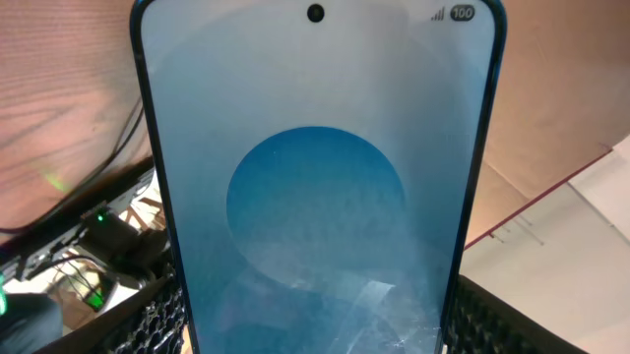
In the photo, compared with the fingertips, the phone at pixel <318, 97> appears higher.
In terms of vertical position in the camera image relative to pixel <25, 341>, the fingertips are further up.
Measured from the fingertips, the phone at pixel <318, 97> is 5.7 centimetres away.
